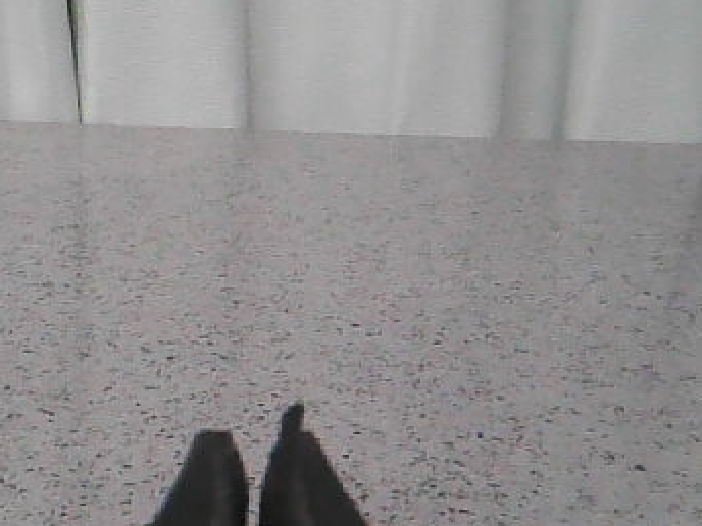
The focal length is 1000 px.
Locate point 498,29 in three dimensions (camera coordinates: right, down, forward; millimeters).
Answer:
(88, -140, 609)

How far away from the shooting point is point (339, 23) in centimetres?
61.6

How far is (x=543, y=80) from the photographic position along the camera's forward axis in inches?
25.16

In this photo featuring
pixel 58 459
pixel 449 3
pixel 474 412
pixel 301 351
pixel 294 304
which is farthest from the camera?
pixel 449 3

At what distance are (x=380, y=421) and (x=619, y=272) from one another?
0.549 ft

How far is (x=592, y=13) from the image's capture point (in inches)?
23.92

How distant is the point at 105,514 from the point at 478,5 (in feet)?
1.365

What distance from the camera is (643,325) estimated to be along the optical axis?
1.301ft

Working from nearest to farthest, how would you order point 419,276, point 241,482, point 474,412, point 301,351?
point 241,482, point 474,412, point 301,351, point 419,276

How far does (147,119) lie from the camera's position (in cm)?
61.4

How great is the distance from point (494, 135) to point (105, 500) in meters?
0.414

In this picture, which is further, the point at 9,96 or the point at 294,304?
the point at 9,96

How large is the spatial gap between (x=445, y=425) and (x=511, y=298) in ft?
0.341

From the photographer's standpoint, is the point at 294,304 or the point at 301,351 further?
the point at 294,304

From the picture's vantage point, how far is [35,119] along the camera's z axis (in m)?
0.608

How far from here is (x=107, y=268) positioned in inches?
16.49

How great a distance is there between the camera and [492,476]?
0.980 feet

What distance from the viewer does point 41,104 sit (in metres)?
0.601

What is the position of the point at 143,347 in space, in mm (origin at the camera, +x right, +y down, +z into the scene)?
(-74, 30, 356)

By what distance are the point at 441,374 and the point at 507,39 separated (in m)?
0.348

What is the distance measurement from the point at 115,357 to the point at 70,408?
0.035m

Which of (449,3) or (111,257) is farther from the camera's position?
(449,3)

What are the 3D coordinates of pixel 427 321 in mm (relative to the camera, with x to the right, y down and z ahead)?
(29, 22, 389)
